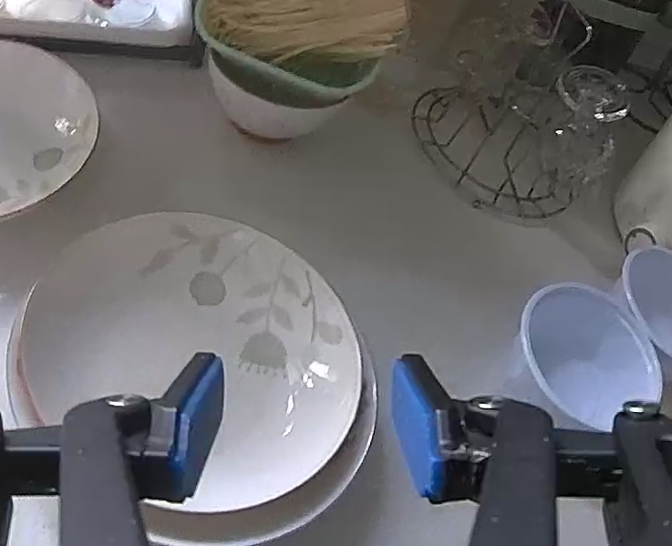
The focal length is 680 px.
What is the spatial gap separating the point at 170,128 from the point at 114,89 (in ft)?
0.20

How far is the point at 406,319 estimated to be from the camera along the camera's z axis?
18.82 inches

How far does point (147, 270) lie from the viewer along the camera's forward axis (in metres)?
0.41

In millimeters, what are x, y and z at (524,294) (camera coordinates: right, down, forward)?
(148, 19, 529)

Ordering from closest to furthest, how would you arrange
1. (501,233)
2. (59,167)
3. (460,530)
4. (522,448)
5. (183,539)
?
(522,448), (183,539), (460,530), (59,167), (501,233)

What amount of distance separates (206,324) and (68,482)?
13.20 inches

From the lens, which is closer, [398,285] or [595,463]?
[595,463]

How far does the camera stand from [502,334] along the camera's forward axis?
0.50 m

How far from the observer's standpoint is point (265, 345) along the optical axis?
41.3cm

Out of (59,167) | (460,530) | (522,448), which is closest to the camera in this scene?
(522,448)

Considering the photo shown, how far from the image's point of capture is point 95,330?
14.95 inches

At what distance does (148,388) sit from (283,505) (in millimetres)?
102

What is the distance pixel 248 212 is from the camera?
48.9cm

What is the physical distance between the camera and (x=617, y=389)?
47.2 cm

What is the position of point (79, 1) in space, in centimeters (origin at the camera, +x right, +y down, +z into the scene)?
(-22.6, -23.7, 54.6)

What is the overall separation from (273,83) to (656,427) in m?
0.41

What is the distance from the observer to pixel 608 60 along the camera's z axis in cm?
70.7

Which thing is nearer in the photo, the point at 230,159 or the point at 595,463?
the point at 595,463

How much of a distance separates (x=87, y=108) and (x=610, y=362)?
0.42 metres

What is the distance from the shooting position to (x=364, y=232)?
0.52m

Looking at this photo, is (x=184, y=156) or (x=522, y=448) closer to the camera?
(x=522, y=448)

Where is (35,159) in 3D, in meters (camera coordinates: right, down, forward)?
(-0.213, -0.078, 0.452)

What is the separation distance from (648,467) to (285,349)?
13.29 inches
